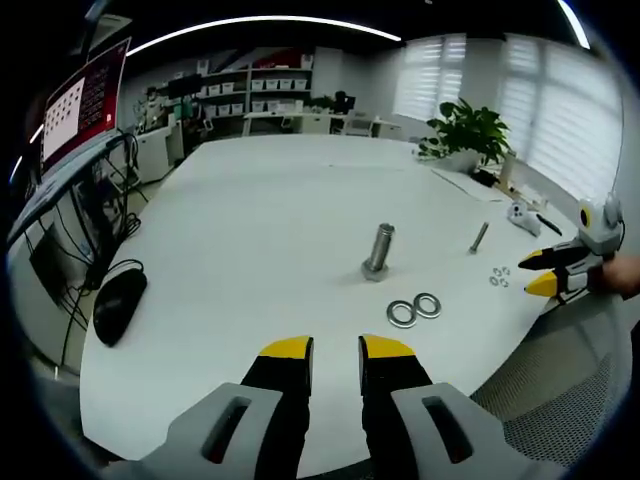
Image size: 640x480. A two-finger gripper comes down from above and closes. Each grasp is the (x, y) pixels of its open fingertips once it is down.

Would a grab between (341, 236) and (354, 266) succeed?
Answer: No

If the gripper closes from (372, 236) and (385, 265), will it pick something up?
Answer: Yes

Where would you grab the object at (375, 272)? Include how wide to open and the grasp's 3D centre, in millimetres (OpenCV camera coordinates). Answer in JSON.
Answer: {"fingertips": [[359, 248], [400, 251]], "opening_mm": 48, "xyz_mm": [54, 8, 235]}

